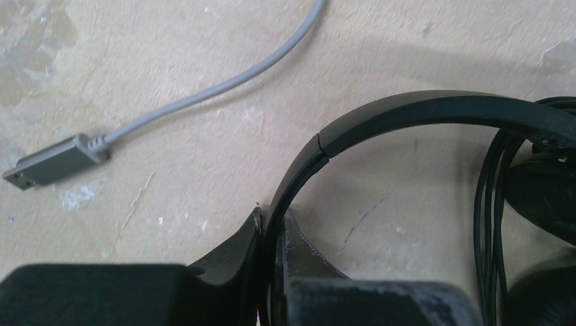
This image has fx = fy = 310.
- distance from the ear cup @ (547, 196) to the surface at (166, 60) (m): 0.165
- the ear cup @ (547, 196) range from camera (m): 0.112
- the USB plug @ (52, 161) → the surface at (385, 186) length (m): 0.154
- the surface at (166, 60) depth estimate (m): 0.139
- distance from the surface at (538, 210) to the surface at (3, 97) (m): 0.245
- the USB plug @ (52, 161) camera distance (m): 0.142
